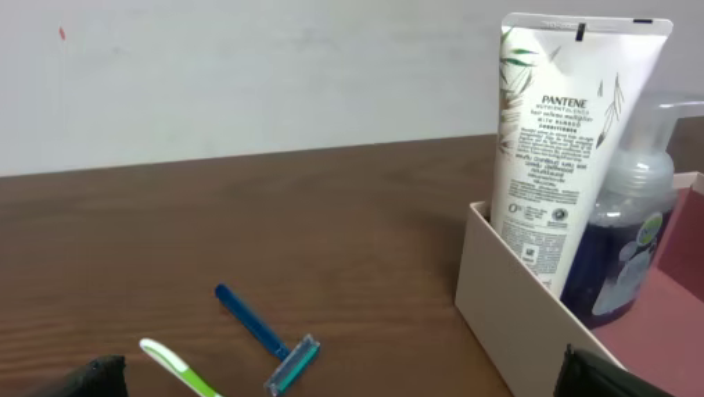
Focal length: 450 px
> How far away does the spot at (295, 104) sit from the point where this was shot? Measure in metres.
roughly 0.585 m
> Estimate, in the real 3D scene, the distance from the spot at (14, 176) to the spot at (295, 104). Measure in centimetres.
roughly 37.0 cm
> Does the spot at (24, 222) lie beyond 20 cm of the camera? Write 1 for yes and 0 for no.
1
